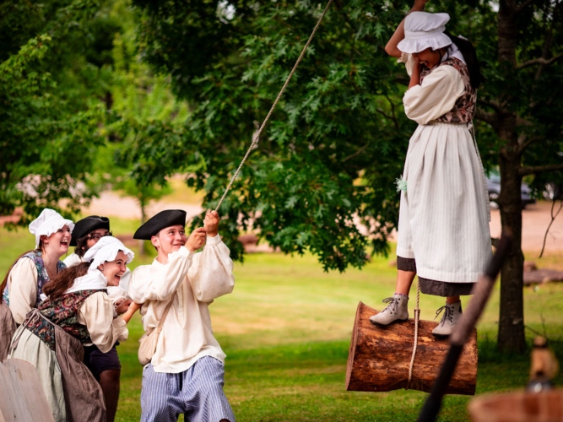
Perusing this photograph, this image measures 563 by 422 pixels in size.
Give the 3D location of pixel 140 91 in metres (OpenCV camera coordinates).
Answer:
(-4.59, -3.89, 49.24)

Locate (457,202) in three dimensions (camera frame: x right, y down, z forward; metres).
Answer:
(1.08, -0.05, 9.25)

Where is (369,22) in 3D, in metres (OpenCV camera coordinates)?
(0.95, -2.04, 16.31)

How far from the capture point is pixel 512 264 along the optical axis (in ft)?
70.9

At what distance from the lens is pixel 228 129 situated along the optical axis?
67.8ft

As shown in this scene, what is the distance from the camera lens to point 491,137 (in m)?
22.8

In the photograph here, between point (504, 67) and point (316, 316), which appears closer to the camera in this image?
point (504, 67)

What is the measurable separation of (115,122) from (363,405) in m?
8.51

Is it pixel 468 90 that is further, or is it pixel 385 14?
pixel 385 14

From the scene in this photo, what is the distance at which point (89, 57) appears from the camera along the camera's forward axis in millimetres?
64988

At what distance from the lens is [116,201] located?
75801 millimetres

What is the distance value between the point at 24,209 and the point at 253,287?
19601 mm

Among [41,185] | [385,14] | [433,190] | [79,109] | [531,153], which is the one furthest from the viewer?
[79,109]

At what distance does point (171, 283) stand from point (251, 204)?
9.41 meters

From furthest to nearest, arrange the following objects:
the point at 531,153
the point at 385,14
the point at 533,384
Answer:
the point at 531,153
the point at 385,14
the point at 533,384

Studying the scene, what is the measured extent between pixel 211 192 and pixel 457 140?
425 inches

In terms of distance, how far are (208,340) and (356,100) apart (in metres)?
7.01

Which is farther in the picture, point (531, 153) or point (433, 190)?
point (531, 153)

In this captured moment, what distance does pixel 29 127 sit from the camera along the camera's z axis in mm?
22885

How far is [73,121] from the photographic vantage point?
77.3 feet

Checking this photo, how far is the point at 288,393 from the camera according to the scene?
18.2 m

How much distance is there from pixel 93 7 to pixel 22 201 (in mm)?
5223

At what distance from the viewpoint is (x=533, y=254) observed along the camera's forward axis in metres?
51.3
